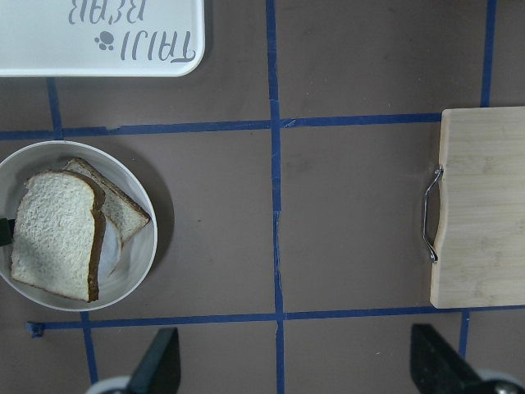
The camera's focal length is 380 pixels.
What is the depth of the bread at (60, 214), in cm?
41.4
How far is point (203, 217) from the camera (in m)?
0.45
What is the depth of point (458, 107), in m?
0.43
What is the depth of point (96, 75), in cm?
40.8
